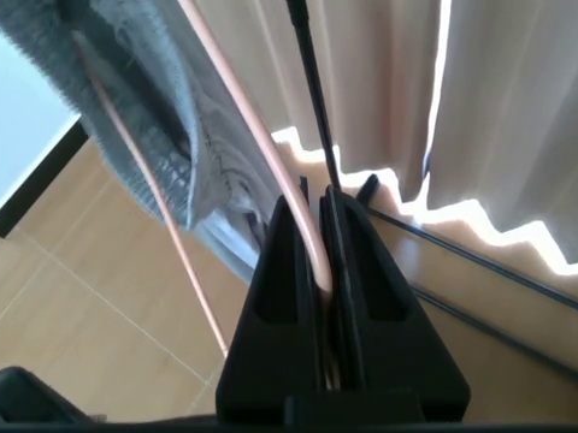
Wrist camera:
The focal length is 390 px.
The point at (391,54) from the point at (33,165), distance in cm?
A string stretched from the point at (391,54) to the point at (33,165) would measure 144.7 cm.

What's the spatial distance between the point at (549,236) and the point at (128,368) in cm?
The direct distance between the point at (549,236) and the point at (128,368) works out to 124.5 cm.

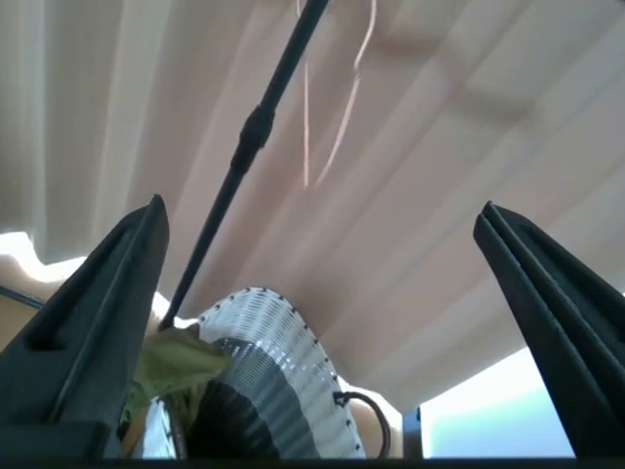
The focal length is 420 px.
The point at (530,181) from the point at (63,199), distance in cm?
A string stretched from the point at (530,181) to the point at (63,199) would measure 98.6 cm.

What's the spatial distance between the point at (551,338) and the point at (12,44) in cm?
The direct distance between the point at (551,338) and the point at (12,44) works out to 86.4 cm.

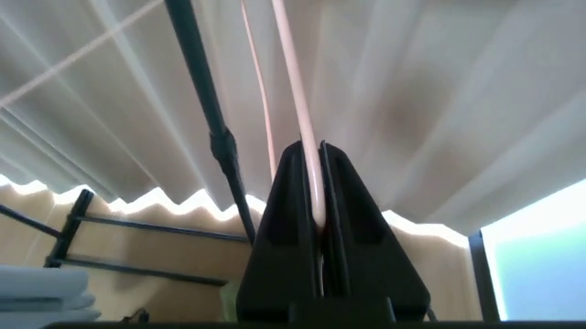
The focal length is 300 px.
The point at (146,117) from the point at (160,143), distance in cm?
A string stretched from the point at (146,117) to the point at (160,143) would measure 12.2 cm.

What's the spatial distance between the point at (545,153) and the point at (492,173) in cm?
The direct distance between the point at (545,153) and the point at (492,173) works out to 14.2 cm.

